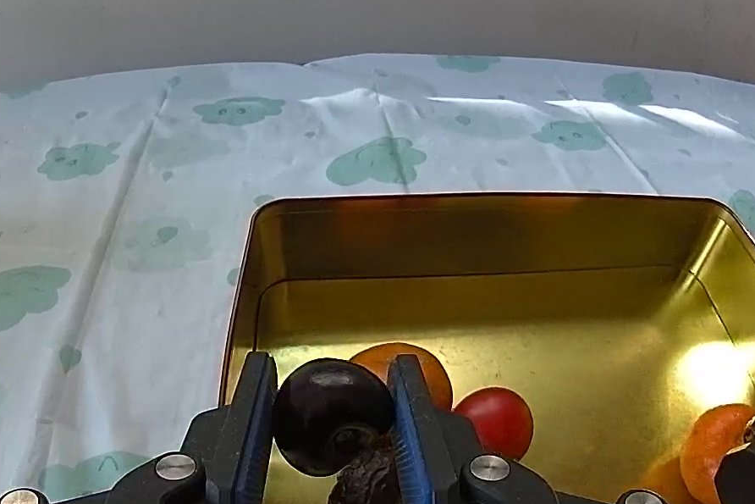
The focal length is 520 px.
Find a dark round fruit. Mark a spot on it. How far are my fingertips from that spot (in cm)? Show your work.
Where the fingertips would meet: at (327, 368), depth: about 13.1 cm
Dark round fruit: at (333, 409), depth: about 10.5 cm
Forward = object depth - fingertip depth = 10.5 - 13.1 = -2.6 cm
Right of the fingertips: about 0.1 cm
Down from the fingertips: about 0.2 cm
Total distance = sqrt(forward^2 + right^2 + down^2) = sqrt((-2.6)^2 + 0.1^2 + 0.2^2) = 2.6 cm
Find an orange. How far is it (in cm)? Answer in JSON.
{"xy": [718, 429], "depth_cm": 14.1}
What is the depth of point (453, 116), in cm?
36.5
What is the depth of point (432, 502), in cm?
7.3
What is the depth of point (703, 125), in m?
0.372
